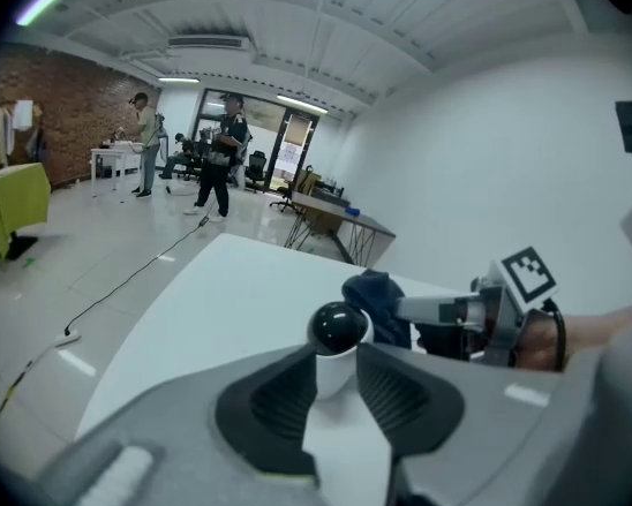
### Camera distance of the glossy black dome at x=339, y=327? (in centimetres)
around 14.5 centimetres

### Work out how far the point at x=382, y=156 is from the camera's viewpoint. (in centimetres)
around 208.6 centimetres

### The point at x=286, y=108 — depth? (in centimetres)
around 383.9 centimetres

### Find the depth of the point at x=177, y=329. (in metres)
around 0.184 metres

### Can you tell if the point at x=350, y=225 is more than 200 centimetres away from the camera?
yes

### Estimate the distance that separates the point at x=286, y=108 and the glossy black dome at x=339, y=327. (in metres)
around 5.413 metres

